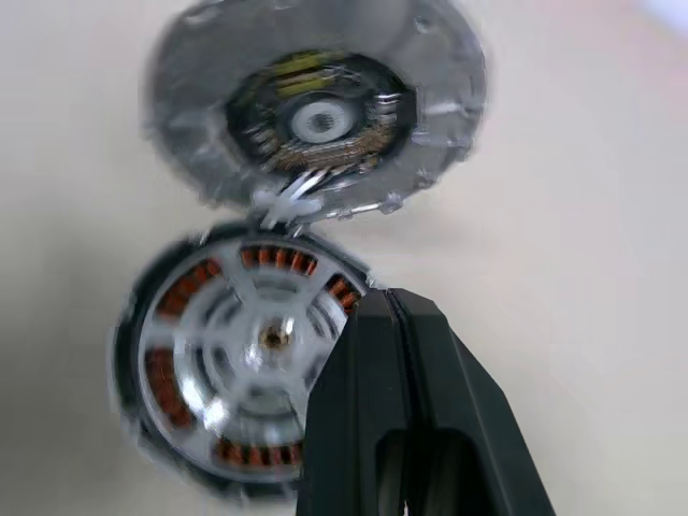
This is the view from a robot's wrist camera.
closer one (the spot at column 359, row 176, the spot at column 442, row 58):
The spot at column 442, row 58
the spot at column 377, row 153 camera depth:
13.7 centimetres
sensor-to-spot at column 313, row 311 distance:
12.5 centimetres
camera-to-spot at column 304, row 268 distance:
12.9 centimetres
